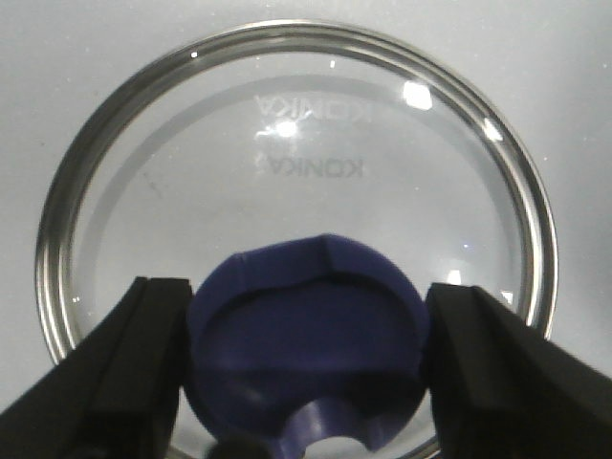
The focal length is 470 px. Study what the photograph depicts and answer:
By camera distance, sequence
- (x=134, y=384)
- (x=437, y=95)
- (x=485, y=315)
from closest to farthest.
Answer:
1. (x=134, y=384)
2. (x=485, y=315)
3. (x=437, y=95)

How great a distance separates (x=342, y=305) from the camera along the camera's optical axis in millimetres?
92

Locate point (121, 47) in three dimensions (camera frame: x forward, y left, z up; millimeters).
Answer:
(165, 65, 56)

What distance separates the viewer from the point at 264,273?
9.2 cm

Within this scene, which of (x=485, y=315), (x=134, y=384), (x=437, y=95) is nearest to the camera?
(x=134, y=384)

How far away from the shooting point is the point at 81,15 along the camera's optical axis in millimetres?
164

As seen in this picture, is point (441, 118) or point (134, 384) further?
point (441, 118)

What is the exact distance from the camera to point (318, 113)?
6.56 inches

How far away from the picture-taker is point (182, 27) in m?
0.16

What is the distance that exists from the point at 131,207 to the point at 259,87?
6.3 cm

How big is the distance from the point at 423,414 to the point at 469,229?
7.2 cm

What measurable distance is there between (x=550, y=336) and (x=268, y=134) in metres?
0.13

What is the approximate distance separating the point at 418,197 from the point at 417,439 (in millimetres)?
92

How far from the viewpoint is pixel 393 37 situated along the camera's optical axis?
162 mm

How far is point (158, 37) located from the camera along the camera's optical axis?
16.5cm

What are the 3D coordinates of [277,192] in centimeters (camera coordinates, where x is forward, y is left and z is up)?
(17.0, 1.1, 0.6)

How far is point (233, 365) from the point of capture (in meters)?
0.09

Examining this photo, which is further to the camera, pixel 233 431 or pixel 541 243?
pixel 541 243

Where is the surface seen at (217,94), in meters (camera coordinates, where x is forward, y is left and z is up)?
(0.166, 0.032, 0.040)

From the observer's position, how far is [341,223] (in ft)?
0.56

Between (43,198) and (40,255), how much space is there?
24mm

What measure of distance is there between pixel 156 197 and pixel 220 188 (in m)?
0.02

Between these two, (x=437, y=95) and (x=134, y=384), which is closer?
(x=134, y=384)
